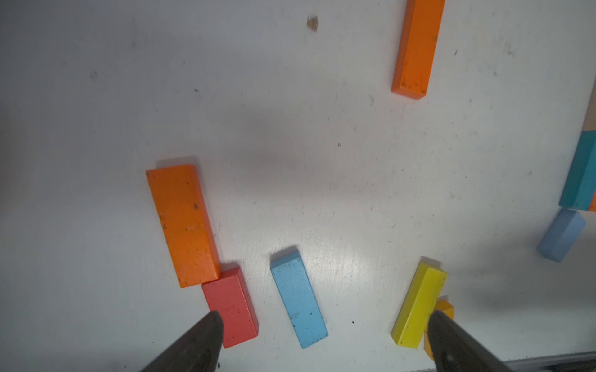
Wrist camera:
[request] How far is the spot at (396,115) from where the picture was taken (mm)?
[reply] Around 203 millimeters.
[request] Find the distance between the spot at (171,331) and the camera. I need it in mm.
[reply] Maybe 188 millimeters.
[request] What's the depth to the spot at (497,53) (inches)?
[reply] 8.6 inches from the camera.
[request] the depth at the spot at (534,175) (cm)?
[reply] Roughly 25.3 centimeters from the viewpoint.
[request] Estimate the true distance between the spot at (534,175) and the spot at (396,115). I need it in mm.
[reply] Straight line: 199 millimeters.
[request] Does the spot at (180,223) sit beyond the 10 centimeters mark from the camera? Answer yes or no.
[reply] yes
